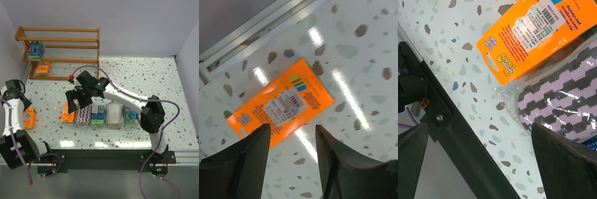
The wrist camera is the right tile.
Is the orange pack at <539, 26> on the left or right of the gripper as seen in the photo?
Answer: right
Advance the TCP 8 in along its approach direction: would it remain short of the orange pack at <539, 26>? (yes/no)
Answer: No
